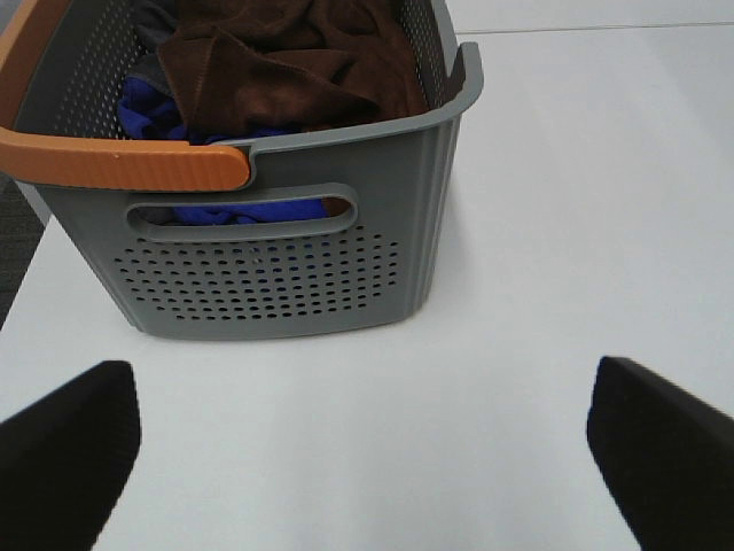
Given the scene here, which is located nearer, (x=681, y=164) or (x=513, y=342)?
(x=513, y=342)

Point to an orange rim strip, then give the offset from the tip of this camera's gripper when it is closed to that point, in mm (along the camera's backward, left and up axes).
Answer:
(126, 160), offset (-140, 109, 73)

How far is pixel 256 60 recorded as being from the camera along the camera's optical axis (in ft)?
1.359

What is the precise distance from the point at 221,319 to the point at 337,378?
9.0cm

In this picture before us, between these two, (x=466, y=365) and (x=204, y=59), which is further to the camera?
(x=204, y=59)

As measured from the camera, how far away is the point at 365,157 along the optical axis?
11.00 inches

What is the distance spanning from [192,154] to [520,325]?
0.272 meters

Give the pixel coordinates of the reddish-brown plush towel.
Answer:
[286, 56]

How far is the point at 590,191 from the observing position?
511mm

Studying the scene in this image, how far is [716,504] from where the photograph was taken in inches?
3.27

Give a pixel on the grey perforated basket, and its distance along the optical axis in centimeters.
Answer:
(276,277), 34.7 centimeters

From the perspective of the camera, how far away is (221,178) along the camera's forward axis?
0.881 ft

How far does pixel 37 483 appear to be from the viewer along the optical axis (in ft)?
0.279

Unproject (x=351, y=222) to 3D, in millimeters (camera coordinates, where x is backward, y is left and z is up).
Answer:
(-309, 7, 16)

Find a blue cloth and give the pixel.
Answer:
[155,114]

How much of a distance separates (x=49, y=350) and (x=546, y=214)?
408 millimetres

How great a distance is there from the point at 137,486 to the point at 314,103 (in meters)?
0.279

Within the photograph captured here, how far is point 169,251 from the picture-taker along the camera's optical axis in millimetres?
326

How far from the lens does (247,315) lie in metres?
0.379

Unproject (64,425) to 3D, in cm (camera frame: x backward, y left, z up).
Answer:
(-9.2, 4.8, -2.8)

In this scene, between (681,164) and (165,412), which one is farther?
(681,164)
